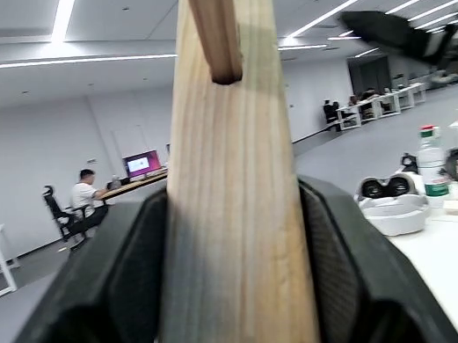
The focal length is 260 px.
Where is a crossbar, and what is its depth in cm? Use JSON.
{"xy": [212, 3], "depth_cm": 6.8}
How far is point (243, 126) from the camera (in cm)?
8.7
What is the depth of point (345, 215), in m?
0.064
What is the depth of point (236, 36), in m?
0.079
